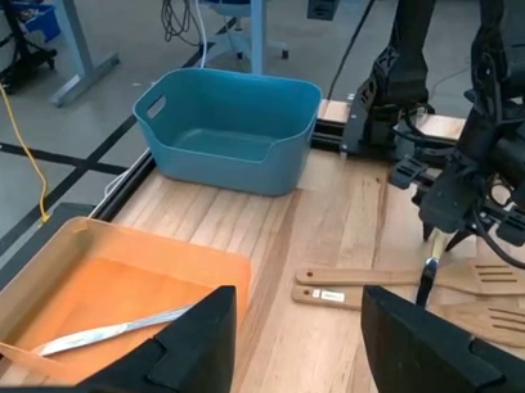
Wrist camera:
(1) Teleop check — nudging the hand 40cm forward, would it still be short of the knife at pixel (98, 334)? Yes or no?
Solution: no
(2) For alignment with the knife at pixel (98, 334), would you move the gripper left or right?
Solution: Looks like left.
